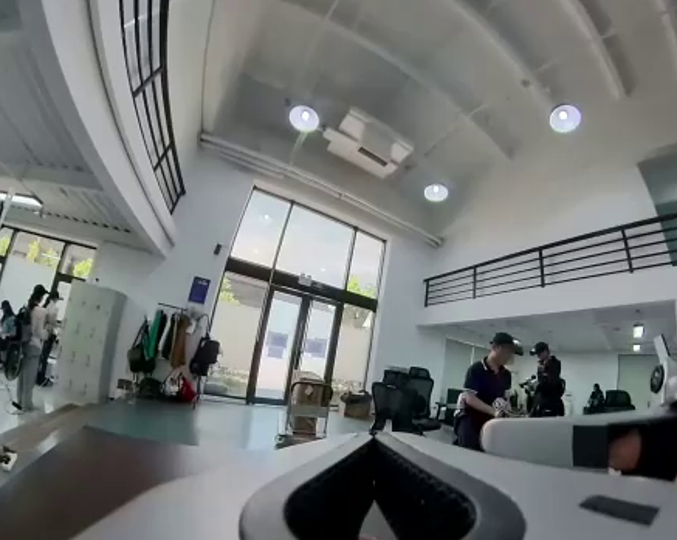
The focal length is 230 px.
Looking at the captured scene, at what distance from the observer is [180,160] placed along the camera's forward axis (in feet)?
12.553

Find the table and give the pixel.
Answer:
(42, 483)

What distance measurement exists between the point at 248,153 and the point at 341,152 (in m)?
1.850

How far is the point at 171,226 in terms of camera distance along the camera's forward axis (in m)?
3.534

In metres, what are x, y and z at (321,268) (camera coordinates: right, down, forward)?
(-0.393, -0.040, 5.472)

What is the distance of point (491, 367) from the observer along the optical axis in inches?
58.37

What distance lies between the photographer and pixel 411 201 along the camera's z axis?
654.9 cm

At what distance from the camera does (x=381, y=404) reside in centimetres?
210.5

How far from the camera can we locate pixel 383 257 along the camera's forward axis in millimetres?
6268

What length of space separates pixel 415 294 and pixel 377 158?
3.542m

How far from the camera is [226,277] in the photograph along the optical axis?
177.16 inches

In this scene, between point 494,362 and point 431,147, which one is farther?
point 431,147

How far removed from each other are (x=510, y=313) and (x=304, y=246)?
4.539m

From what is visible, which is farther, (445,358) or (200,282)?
(445,358)

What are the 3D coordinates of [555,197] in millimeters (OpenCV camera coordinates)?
(4147, -1676, 3519)

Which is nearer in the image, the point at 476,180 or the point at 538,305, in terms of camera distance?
the point at 538,305

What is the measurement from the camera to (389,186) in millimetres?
6347

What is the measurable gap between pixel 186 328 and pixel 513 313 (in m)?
5.706
